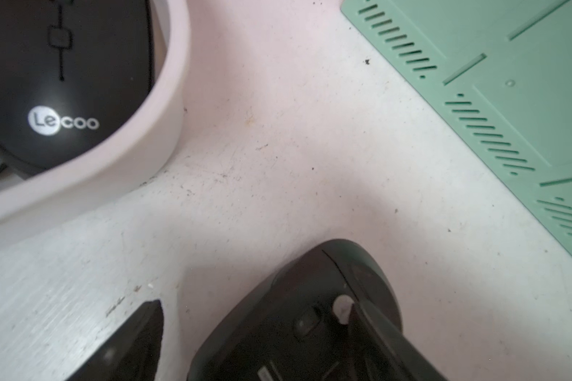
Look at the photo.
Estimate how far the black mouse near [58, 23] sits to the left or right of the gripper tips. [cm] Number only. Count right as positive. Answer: -7
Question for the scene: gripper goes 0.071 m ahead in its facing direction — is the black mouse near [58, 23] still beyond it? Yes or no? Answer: no
